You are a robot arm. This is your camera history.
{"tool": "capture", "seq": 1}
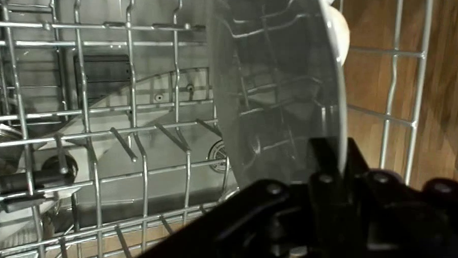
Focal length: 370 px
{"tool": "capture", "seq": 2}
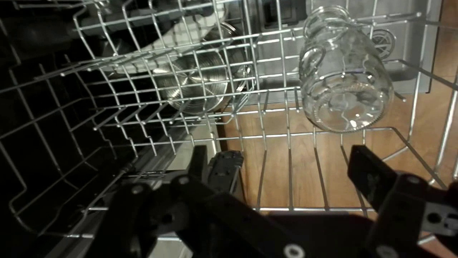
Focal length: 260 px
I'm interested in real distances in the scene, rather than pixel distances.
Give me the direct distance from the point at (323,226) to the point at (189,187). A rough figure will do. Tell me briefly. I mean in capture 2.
Looks like 5 cm.

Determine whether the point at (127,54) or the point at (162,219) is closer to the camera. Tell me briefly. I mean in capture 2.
The point at (162,219) is closer.

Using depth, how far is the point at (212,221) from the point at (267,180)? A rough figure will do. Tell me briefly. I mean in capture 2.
It's about 116 cm.

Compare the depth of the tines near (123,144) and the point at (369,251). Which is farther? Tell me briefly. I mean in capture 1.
It would be the tines near (123,144).

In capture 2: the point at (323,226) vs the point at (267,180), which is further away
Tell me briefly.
The point at (267,180) is deeper.

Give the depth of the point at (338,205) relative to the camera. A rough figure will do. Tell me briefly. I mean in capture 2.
I'd say 118 cm.

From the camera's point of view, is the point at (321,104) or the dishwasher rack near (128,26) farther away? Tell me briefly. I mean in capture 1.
That would be the dishwasher rack near (128,26).

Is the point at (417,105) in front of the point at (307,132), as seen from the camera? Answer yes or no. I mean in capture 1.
no

